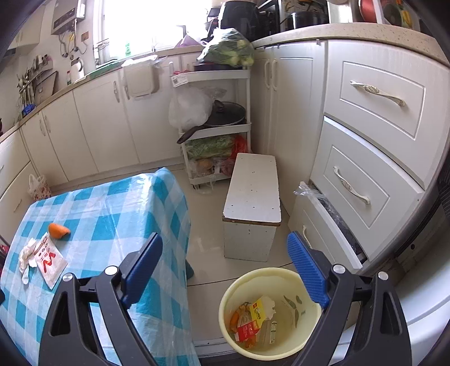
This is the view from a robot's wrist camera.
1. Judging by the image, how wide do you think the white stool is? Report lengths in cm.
17.0 cm.
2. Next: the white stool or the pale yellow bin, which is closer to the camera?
The pale yellow bin.
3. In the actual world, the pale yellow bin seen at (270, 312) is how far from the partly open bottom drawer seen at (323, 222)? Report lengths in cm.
28.4 cm.
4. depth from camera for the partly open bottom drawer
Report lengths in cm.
41.6 cm.
